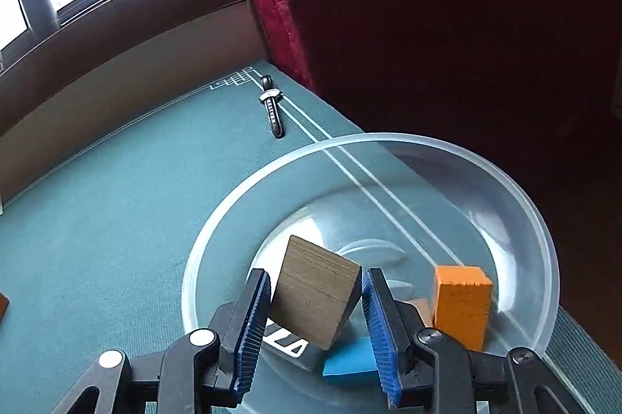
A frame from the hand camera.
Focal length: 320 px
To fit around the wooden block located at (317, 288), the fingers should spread 2.9 cm.
